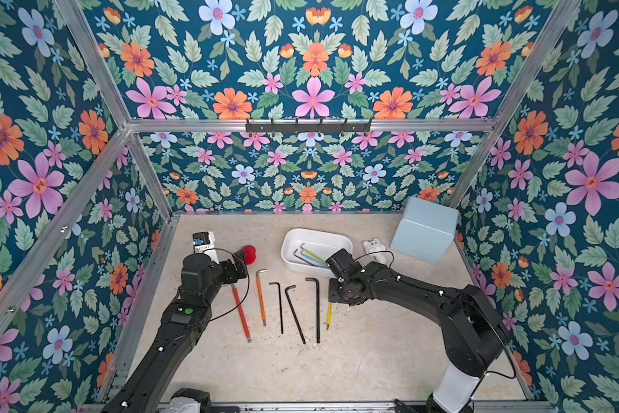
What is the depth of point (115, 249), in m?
0.938
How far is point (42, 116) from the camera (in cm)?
66.3
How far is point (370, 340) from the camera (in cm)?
89.8
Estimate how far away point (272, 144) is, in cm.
102.4
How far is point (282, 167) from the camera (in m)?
1.099
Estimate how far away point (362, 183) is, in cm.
115.7
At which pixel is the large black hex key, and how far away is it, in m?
(318, 327), 0.912 m
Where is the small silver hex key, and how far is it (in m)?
(294, 253), 1.096 m
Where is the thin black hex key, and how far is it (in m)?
(270, 283), 1.017 m
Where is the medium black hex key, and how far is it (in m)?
(294, 311), 0.952 m
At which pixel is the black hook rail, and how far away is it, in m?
(345, 127), 0.938 m
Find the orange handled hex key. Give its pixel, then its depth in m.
(262, 270), 1.050 m
